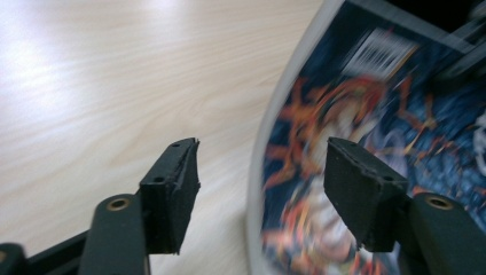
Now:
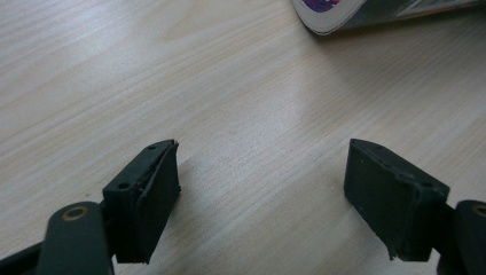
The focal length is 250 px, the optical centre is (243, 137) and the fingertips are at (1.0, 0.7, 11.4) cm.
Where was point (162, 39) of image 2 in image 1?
[107, 166]
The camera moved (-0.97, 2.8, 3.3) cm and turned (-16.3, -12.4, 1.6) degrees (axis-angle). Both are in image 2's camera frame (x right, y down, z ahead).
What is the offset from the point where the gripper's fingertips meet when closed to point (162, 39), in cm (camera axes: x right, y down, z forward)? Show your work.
Match in image 1: (107, 166)
Lens distortion: small
With the camera's turn undone = (107, 166) rotated by (16.3, 12.4, -1.6) degrees = (170, 97)
Disparity in y = 97 - 39 = 58 px
Pixels from centre = 97 - 137 = -40 px
Depth = (focal length * move down - pixels from centre * move ahead) / disparity = (250 * 2.8 - (-40) * 3.3) / 58 = (700 - (-132)) / 58 = 832 / 58 = 14.3 cm
Right of the camera = (x - centre x) * depth / focal length = (162 - 243) * 14.3 / 250 = -4.6 cm
Down from the camera = (y - centre y) * depth / focal length = (39 - 137) * 14.3 / 250 = -5.6 cm
From the fingertips = (right, down, depth) - fingertips = (-4.6, -5.6, 14.3) - (1.0, 0.7, 11.4) = (-5.6, -6.3, 2.9) cm
If I closed now, would that point be between the fingertips? no
